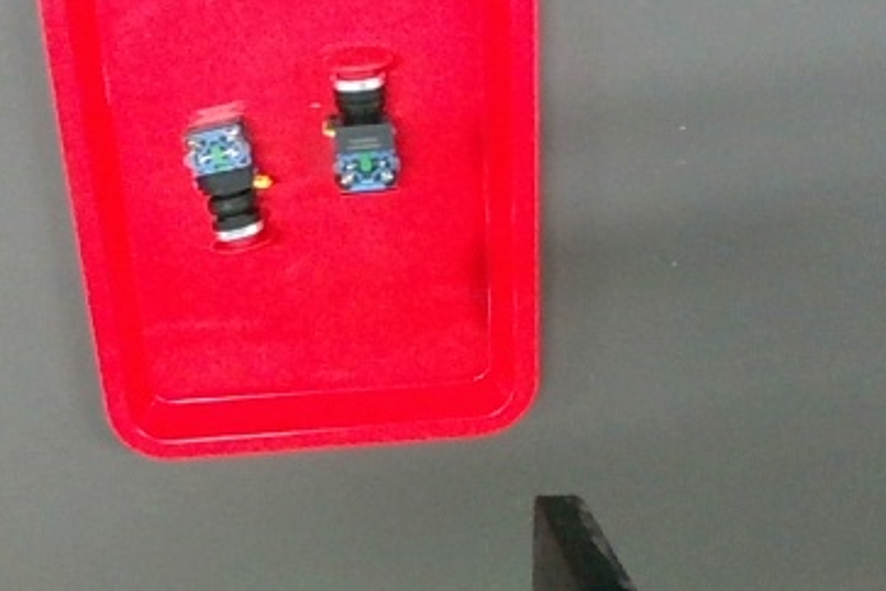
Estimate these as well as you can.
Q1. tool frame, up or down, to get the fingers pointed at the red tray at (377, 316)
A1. down

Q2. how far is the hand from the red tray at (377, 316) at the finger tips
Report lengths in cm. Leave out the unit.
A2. 43.0

